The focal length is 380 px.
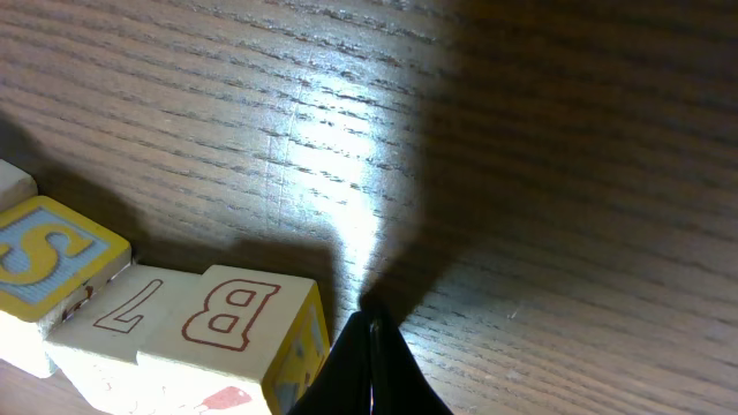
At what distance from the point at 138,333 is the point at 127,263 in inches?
1.02

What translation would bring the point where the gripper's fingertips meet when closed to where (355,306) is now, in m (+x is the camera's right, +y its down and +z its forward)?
(-0.002, -0.010, 0.000)

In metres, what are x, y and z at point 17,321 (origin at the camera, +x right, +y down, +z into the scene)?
(-0.079, 0.026, 0.084)

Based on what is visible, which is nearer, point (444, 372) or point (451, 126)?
point (451, 126)

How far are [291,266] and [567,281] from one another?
62 mm

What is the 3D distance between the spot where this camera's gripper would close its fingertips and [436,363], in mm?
21

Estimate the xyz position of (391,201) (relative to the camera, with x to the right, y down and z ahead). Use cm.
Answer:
(0.5, -0.1, 7.4)

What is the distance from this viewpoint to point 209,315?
0.085m

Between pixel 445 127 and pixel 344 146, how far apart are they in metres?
0.019

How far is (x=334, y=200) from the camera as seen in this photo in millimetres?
78

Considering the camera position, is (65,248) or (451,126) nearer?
(451,126)

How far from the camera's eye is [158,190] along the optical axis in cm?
9.1

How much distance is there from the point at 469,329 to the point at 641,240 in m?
0.041

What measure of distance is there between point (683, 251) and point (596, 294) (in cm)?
1.6

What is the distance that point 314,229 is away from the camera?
0.084 m

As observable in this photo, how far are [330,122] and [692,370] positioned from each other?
90 mm

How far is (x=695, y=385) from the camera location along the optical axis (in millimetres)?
79

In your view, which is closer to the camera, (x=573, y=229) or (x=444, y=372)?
(x=573, y=229)

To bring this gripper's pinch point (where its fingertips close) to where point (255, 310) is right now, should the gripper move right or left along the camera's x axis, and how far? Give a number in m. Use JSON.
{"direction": "left", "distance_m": 0.025}

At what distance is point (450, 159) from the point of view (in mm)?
66

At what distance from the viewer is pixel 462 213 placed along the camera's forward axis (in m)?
0.071

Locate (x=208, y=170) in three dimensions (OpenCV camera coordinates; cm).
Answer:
(-3.5, -0.8, 8.3)

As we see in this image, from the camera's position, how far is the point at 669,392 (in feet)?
0.269

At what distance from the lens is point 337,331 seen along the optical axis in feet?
0.337
